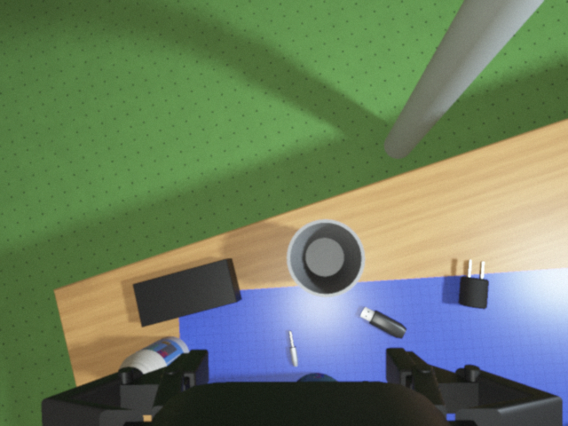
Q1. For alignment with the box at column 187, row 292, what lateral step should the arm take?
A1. Left: 11.6 centimeters.

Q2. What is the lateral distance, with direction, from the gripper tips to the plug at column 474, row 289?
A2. Right: 18.2 centimeters.

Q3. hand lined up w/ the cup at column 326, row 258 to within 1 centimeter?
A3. No.

